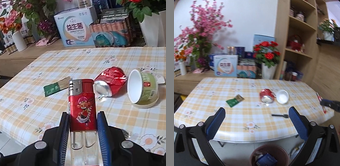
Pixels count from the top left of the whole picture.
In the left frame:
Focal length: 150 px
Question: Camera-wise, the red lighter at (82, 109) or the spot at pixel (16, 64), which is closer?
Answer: red lighter at (82, 109)

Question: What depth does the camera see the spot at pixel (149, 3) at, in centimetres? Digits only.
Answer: 53.9

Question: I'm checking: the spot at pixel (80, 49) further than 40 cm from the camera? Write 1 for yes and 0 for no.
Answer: 1

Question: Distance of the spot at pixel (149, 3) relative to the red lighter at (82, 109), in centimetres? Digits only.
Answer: 62.3

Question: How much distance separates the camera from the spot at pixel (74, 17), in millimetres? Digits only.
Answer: 853

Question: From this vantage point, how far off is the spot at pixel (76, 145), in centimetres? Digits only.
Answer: 11.4

